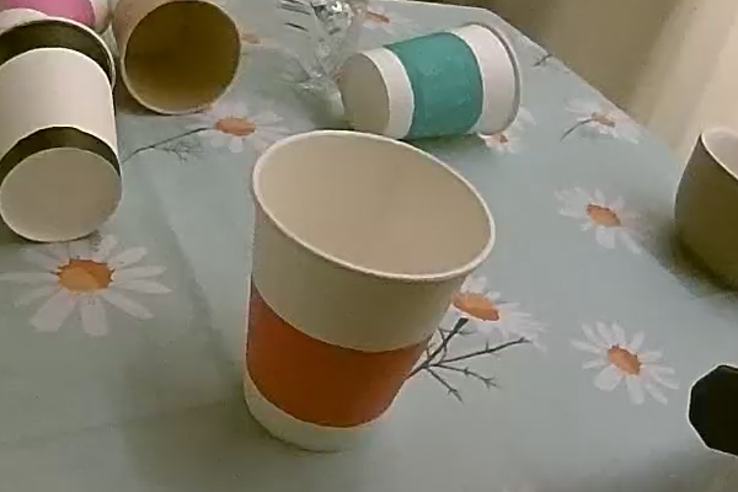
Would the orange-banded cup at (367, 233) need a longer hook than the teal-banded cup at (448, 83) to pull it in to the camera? No.
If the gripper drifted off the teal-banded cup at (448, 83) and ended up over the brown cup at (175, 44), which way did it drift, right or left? Left.
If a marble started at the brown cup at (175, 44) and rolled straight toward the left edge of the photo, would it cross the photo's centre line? No.
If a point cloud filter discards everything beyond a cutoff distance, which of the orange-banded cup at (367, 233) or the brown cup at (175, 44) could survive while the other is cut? The orange-banded cup.
